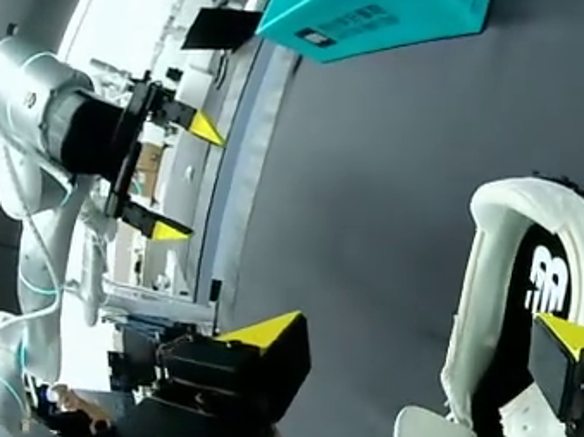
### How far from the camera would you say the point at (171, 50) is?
It's 350.0 cm away.

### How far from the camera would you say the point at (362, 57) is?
It's 50.2 cm away.

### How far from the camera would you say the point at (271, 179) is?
It's 71.5 cm away.

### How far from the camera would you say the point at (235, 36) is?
It's 131.6 cm away.

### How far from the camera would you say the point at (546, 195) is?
It's 14.2 cm away.

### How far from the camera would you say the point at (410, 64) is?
It's 39.9 cm away.

